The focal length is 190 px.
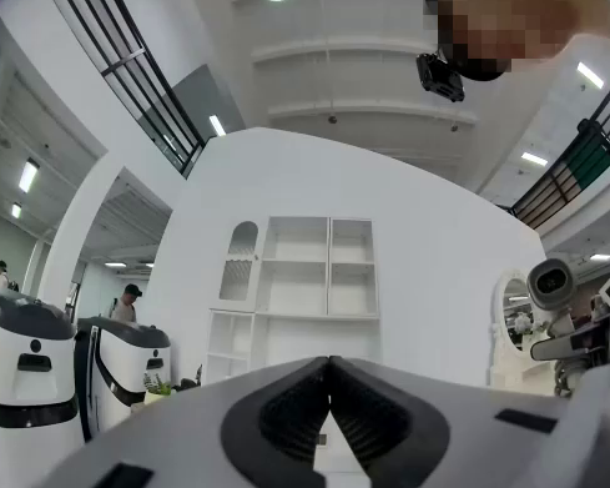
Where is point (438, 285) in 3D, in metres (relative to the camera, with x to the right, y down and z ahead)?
(0.962, 0.281, 1.142)

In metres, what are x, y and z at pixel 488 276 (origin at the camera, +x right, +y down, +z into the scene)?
(1.458, 0.221, 1.089)

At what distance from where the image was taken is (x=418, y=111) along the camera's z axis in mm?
3751

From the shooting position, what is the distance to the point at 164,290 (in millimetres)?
1548

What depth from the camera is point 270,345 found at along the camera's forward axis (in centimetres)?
116.9

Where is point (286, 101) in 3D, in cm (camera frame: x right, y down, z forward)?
(-53.2, -359.1, 426.1)

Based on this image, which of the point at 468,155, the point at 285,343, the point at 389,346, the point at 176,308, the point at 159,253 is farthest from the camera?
the point at 468,155

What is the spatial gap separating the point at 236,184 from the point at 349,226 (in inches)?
52.99

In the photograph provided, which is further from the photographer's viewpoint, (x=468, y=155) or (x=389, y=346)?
(x=468, y=155)

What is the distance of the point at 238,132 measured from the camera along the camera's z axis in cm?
252.3

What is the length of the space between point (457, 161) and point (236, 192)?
19.056ft

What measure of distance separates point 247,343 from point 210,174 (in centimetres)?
197.5

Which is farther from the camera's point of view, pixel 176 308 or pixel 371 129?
pixel 371 129

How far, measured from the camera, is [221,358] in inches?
40.05

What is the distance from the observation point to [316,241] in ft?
4.632

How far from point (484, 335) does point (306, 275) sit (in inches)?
55.29

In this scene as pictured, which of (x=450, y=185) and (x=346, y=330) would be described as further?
(x=450, y=185)

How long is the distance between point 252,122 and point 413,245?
14.364ft

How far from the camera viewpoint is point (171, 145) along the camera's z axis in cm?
213.4

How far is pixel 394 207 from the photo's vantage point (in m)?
1.494

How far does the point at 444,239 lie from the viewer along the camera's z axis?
1295 mm

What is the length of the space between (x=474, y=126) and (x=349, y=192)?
507.6 cm

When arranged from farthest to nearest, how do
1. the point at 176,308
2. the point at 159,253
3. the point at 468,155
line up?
the point at 468,155 > the point at 159,253 > the point at 176,308
